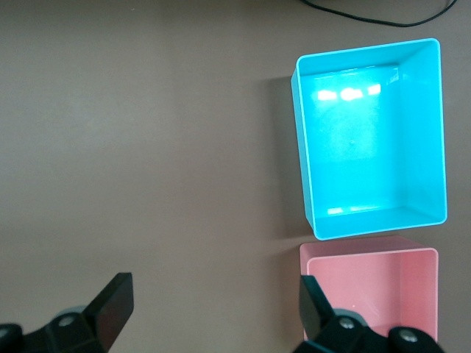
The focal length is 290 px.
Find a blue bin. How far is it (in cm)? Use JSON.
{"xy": [369, 109], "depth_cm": 58.3}
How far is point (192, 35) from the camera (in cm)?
56.1
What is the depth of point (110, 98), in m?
0.574
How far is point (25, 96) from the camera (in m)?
0.572
